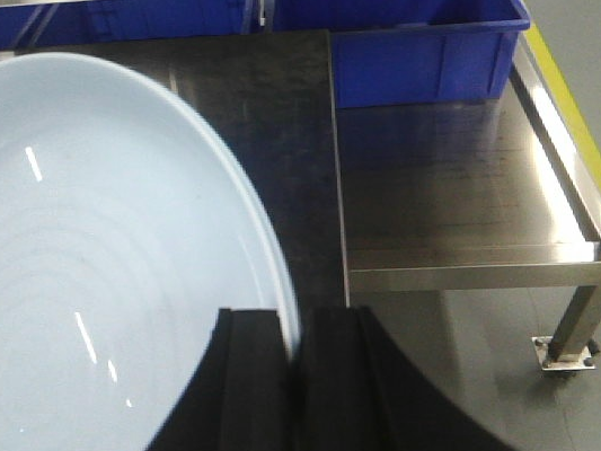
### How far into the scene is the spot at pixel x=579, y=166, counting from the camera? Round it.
I'd estimate 95 cm.

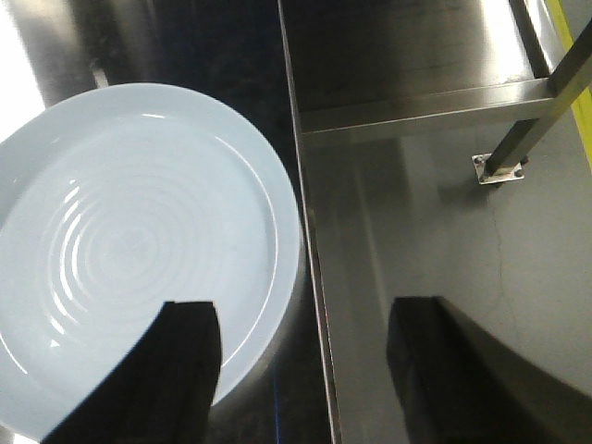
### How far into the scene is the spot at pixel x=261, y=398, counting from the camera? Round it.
I'd estimate 22 cm.

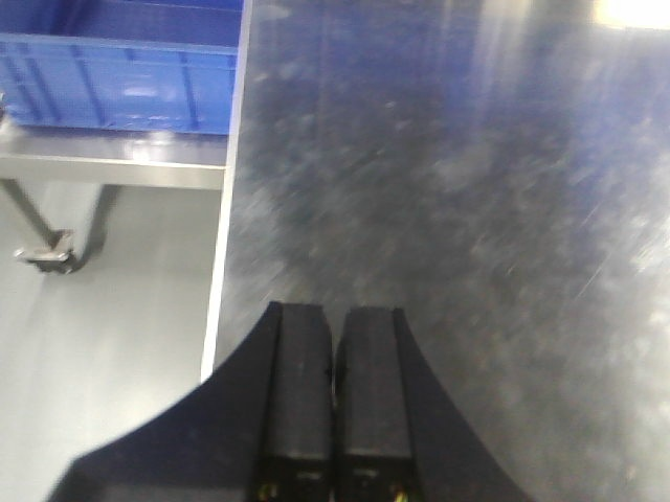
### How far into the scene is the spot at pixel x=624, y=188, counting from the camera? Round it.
I'd estimate 30 cm.

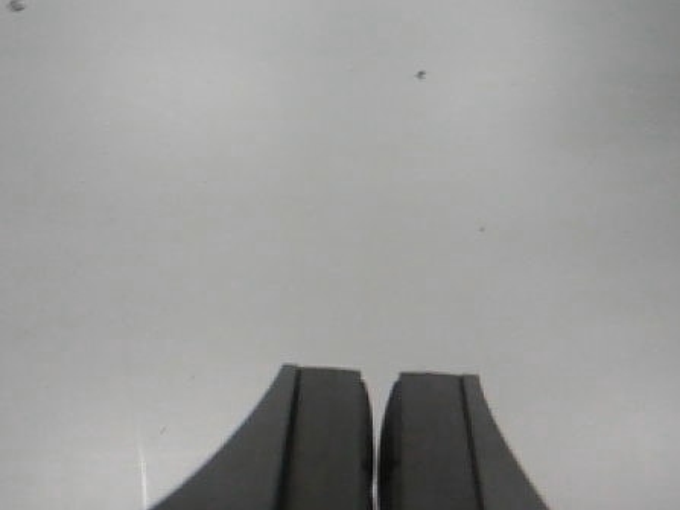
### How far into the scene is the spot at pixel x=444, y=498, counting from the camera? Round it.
I'd estimate 9 cm.

